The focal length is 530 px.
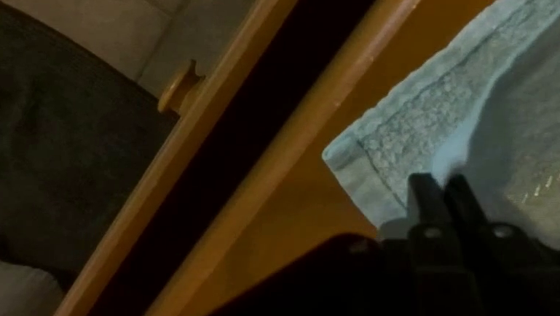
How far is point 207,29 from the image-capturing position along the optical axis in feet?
3.573

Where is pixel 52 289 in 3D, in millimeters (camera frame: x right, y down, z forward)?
(-512, 297, 1301)

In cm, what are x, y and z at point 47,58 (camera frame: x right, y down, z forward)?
(-46.9, -20.5, 115.2)

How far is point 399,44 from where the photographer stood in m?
0.182

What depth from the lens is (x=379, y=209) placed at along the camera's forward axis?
0.195 m

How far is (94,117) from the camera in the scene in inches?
47.15

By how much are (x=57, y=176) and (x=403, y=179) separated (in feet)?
3.953

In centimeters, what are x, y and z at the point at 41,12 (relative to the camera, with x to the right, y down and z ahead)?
(-46.8, -28.9, 111.6)

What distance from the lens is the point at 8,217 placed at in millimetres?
1328

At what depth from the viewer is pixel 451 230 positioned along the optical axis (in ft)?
0.413

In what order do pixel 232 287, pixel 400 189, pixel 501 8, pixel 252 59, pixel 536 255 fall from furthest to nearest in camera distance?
pixel 252 59
pixel 232 287
pixel 400 189
pixel 501 8
pixel 536 255

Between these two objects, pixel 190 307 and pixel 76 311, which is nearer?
pixel 190 307

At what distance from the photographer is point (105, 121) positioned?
119.8 cm

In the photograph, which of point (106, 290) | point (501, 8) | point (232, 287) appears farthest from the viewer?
point (106, 290)

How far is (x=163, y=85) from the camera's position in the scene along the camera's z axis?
1.150 m

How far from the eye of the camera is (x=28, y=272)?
1292 millimetres

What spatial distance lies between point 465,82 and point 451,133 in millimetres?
19

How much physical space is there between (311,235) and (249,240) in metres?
0.025

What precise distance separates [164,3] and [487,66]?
99.2 centimetres

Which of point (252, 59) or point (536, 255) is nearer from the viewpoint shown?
point (536, 255)

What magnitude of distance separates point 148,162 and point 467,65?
1111 millimetres

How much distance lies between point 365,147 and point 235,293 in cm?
9.1

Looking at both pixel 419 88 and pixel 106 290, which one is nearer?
pixel 419 88
